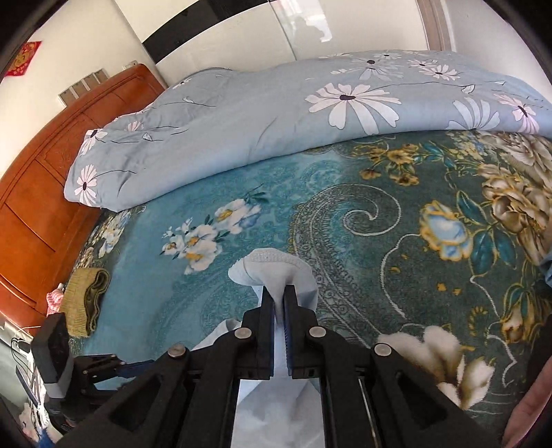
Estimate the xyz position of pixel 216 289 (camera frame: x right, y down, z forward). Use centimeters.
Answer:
(-7.8, 6.9, 26.6)

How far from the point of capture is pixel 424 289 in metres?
0.160

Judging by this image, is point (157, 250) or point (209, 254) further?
point (157, 250)

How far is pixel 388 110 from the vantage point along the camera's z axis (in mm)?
274

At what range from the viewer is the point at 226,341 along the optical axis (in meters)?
0.074

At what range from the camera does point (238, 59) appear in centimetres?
112.2

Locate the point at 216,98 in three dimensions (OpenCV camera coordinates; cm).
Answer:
(-28.1, -66.2, 82.1)

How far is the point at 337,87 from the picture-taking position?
14.86 inches

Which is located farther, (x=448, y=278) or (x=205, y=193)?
(x=205, y=193)

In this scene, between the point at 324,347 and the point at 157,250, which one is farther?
the point at 157,250

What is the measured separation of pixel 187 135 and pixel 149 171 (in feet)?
0.554

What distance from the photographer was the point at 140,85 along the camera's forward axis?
3.039 ft

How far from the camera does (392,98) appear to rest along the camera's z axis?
0.898 ft

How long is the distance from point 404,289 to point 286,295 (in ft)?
0.439

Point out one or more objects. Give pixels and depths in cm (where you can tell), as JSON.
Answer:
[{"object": "T-shirt", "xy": [272, 272], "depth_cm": 12.7}, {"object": "folded light blue flowered quilt", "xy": [258, 113], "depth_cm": 43.4}, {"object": "wooden headboard", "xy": [41, 192]}]

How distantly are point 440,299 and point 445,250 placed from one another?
56 mm

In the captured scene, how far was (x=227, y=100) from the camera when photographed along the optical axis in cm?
75.0

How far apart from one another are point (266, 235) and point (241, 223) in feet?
0.188
